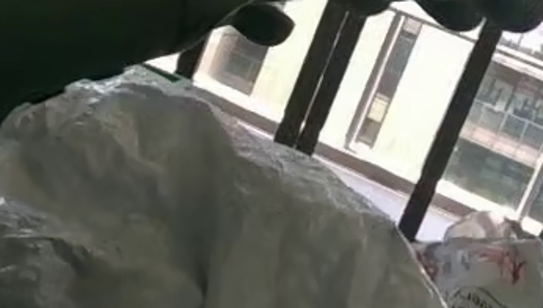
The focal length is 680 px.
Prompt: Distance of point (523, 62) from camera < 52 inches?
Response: No.

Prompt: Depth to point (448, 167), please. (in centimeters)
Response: Approximately 289.3 centimeters.

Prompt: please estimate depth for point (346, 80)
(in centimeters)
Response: Approximately 294.1 centimeters.

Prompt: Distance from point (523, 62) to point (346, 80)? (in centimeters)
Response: Approximately 75.4 centimeters.

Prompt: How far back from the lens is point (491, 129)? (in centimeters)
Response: Approximately 281.0 centimeters.

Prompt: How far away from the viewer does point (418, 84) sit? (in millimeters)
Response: Approximately 2849 millimeters.

